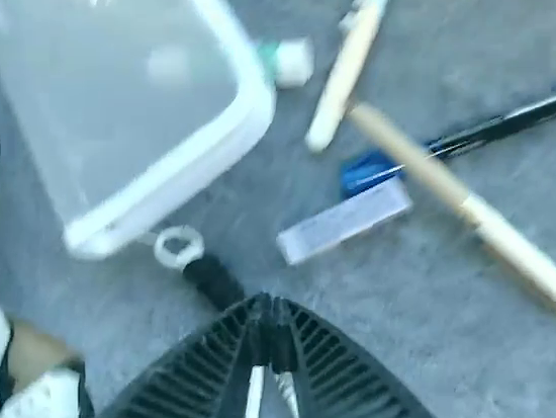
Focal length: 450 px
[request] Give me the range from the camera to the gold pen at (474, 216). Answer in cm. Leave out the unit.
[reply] 18.8
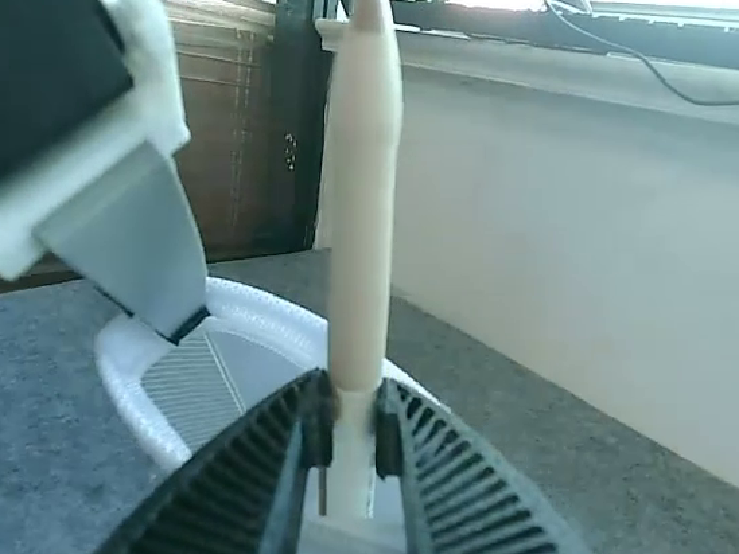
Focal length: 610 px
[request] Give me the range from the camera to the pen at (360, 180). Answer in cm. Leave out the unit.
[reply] 10.3
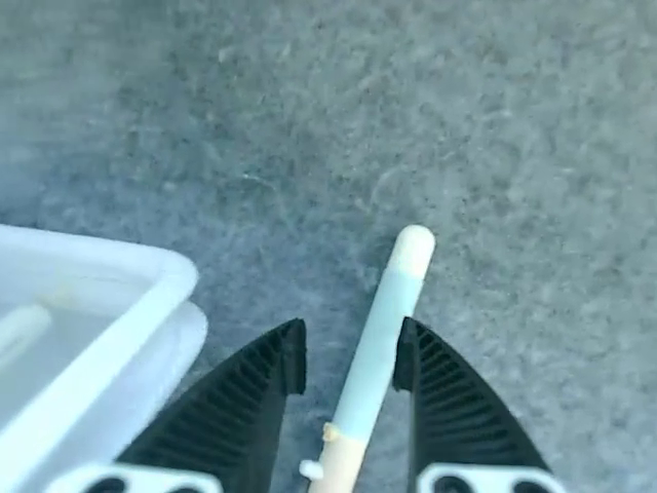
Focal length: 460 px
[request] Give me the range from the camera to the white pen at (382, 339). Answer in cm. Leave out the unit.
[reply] 13.9
